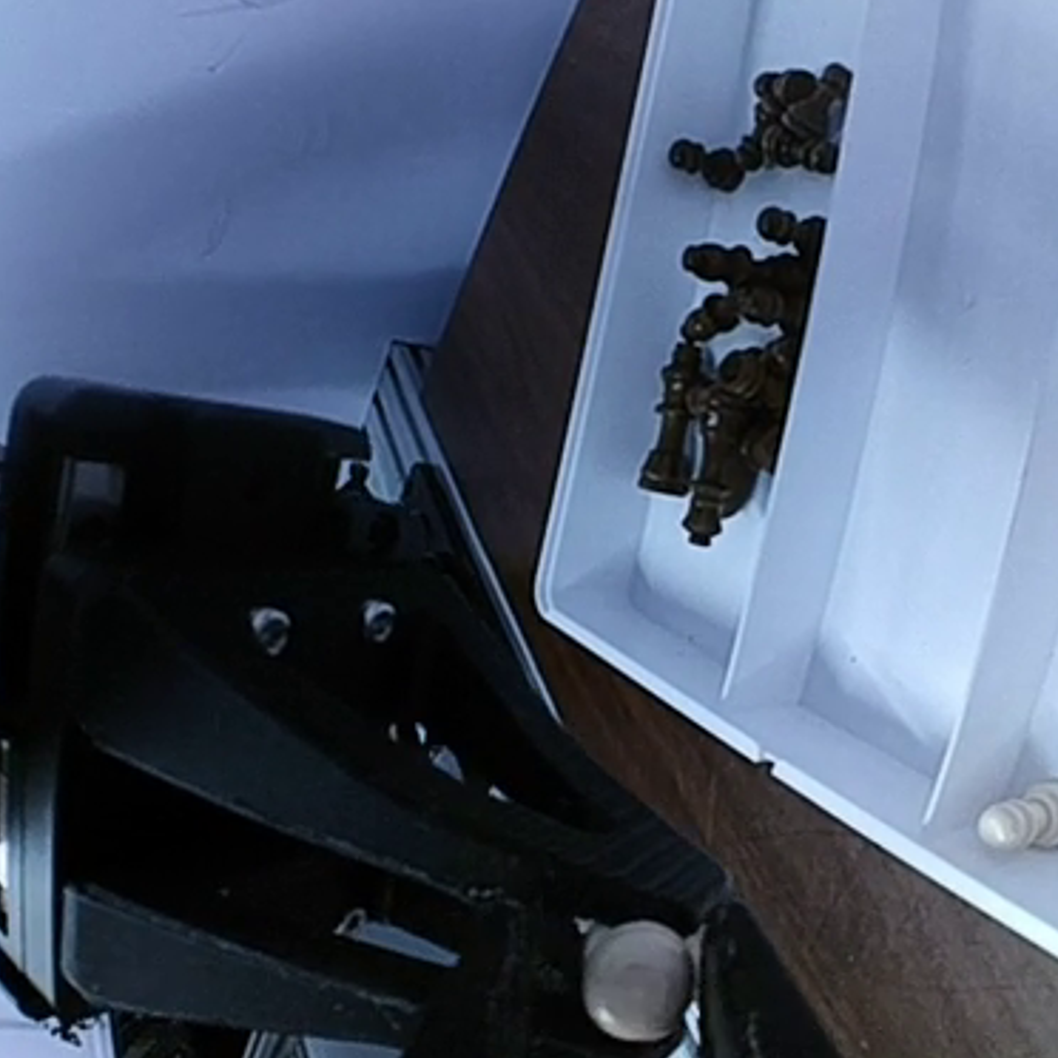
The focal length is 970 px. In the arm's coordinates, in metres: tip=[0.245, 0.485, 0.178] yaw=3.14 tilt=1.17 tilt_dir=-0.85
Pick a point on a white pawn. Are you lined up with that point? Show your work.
White pawn: pixel (1045, 820)
Where the gripper would land, going straight down: (615, 947)
Gap right in the image ≈ -0.040 m, after correcting for the viewing angle (in raw pixels, the point is right of the landing spot)
Gap up in the image ≈ 0.001 m
Image right, in the arm's axes = (cos(yaw), sin(yaw)) = (cos(3.14), sin(3.14)) = (-1.000, 0.002)
Image up, in the arm's axes = (-sin(yaw), cos(yaw)) = (-0.002, -1.000)
Move = gap right · image right + gap up · image up = -0.040 · (-1.000, 0.002) + 0.001 · (-0.002, -1.000) = (0.040, -0.001) m
Target = tip + move = (0.245, 0.485) + (0.040, -0.001) = (0.285, 0.484) m
Length of the move = √(0.040² + (-0.001)²) = 0.040 m
Lined up (within 0.02 m)? 0.040 ≥ 0.02, so no
